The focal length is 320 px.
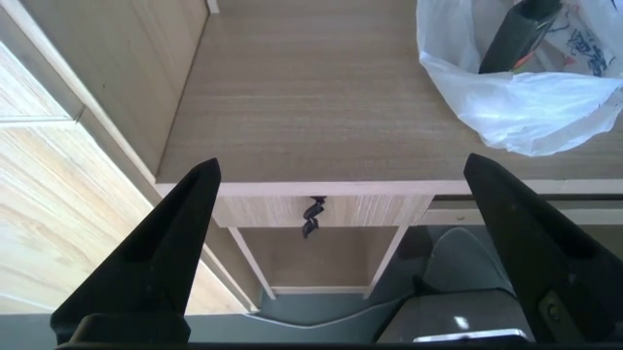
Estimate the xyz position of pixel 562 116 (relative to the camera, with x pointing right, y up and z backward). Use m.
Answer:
(0.236, 0.063, -0.297)

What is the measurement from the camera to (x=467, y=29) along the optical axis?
0.415 meters

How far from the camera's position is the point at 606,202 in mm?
399

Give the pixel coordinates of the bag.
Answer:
[527, 111]

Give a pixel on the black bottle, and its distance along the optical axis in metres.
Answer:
(522, 35), 0.320 metres

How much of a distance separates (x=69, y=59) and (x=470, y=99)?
13.18 inches

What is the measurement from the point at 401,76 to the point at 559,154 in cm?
19.2

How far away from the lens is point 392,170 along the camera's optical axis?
0.324 metres

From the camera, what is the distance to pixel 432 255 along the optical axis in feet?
3.064

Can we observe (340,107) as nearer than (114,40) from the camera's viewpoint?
No

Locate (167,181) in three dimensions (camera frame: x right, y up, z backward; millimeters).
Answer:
(-140, 2, -322)

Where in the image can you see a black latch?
(311, 216)

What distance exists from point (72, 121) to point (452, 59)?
0.381 meters

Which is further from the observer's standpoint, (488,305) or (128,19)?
(488,305)

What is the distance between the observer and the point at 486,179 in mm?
109

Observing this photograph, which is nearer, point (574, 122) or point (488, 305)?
point (574, 122)

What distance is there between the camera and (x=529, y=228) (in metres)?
0.088

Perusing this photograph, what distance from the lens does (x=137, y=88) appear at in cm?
29.4

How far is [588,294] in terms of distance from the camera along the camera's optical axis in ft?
0.227

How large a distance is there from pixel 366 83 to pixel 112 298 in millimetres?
372
